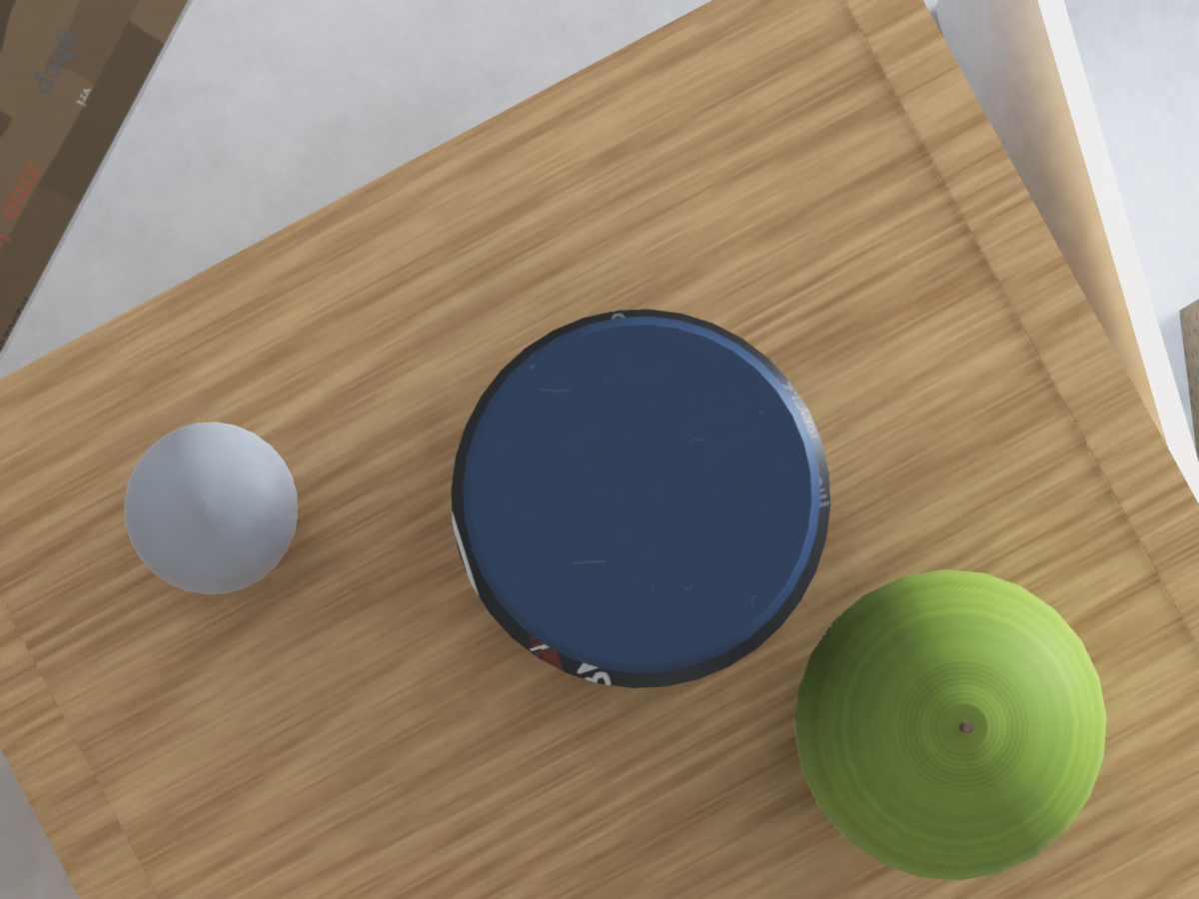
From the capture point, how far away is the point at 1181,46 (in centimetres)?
130.9

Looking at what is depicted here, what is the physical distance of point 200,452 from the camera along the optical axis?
2.807ft

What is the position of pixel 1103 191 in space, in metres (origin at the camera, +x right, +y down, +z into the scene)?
(0.156, -0.080, 1.087)

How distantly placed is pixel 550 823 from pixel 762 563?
14.0 cm

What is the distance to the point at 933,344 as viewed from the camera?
2.939ft

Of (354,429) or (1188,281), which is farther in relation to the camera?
(1188,281)

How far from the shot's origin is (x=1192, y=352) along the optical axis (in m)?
1.284

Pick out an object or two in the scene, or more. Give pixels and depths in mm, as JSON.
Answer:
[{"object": "ball", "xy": [211, 507], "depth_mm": 851}]

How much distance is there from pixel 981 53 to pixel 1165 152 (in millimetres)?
110

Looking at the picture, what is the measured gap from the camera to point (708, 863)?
2.913 ft

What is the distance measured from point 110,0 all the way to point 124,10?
0.010 m

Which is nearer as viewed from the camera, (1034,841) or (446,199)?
(1034,841)

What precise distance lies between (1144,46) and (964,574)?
1.663 ft

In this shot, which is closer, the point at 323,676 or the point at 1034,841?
the point at 1034,841

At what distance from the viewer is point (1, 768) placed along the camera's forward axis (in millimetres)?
1296

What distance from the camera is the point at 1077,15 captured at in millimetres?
1309

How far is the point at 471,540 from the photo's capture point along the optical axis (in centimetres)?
77.9

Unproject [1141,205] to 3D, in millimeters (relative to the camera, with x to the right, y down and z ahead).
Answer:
(201, -91, 1305)
